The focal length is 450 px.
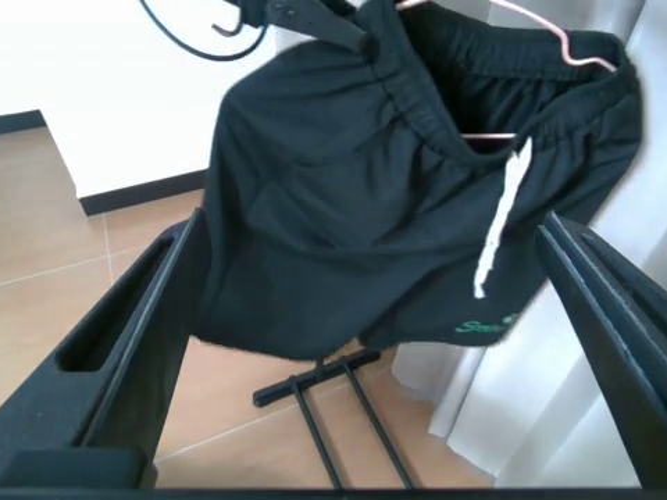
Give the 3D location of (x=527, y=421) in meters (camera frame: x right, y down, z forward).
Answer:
(0.398, 0.352, 0.913)

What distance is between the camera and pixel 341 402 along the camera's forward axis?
1.30 meters

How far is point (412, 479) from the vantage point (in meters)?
1.13

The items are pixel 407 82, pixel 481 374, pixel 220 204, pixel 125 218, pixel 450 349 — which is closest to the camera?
pixel 407 82

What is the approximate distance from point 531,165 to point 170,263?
1.323 feet

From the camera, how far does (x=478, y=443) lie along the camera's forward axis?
3.545 ft

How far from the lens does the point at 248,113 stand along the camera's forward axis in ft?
1.49

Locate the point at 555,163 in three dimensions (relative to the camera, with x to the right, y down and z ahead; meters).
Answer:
(0.214, -0.084, 0.430)

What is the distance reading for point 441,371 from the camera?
3.913 feet

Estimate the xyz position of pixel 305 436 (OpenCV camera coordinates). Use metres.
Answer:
(-0.076, 0.507, 1.226)

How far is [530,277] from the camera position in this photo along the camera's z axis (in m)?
0.56

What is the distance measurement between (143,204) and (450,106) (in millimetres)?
1567

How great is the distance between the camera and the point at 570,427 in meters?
0.71

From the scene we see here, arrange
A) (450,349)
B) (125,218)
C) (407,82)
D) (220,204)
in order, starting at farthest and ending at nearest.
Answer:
(125,218) > (450,349) > (220,204) > (407,82)

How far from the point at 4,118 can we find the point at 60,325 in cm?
105.8

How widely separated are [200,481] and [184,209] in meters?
1.01

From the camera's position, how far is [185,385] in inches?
52.17

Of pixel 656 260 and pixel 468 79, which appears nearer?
pixel 468 79

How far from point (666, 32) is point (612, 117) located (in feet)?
0.42

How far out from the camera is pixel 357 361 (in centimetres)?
137.1

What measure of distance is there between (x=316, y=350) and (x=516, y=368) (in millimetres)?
407

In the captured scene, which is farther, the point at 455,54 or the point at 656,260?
the point at 656,260
